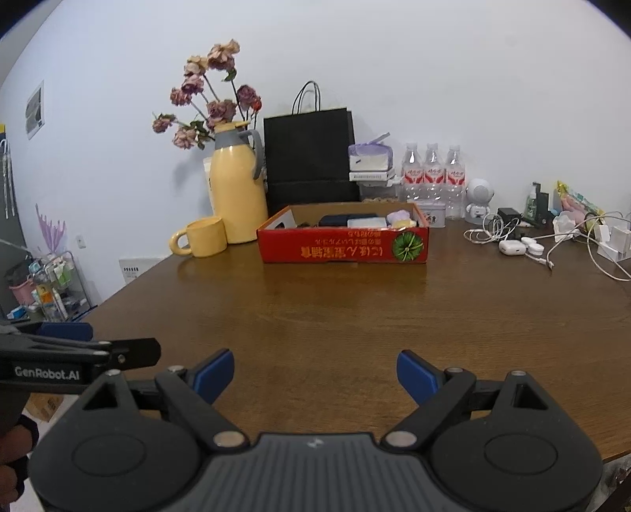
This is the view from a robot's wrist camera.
Am I right that the spot at 147,175 is closer to the camera than the spot at 394,330, or not? -> no
How much distance separates the camera from the white earbud case? Reply in plain English. -> Looking through the camera, the white earbud case is about 51.5 cm away.
Of the spot at 131,179 and the spot at 237,373, which lies nearer to the camera? Reply in plain English. -> The spot at 131,179 and the spot at 237,373 differ in depth, and the closer of them is the spot at 237,373.
